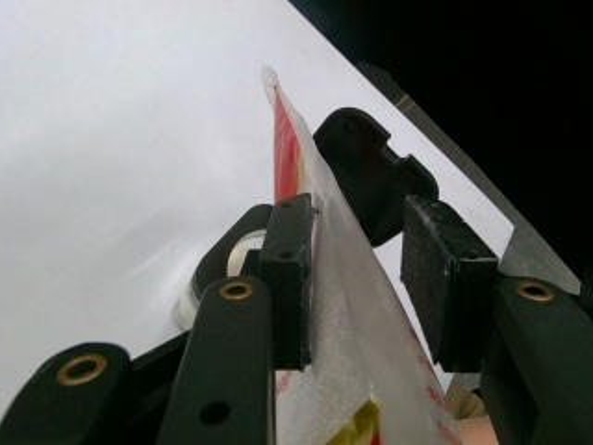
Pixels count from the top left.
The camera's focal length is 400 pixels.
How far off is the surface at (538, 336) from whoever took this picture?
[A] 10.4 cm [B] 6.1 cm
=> [B] 6.1 cm
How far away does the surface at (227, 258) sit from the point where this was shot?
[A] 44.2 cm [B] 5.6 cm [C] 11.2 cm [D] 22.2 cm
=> [D] 22.2 cm
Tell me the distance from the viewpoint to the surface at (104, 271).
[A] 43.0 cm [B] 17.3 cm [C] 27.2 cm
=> [C] 27.2 cm
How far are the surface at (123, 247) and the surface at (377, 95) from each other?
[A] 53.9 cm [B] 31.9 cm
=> [B] 31.9 cm
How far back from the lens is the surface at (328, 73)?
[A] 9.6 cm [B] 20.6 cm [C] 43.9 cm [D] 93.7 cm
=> [C] 43.9 cm
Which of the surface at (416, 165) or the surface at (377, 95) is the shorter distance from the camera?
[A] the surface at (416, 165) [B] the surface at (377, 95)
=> [A] the surface at (416, 165)
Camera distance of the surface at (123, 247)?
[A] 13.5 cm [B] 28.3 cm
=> [B] 28.3 cm
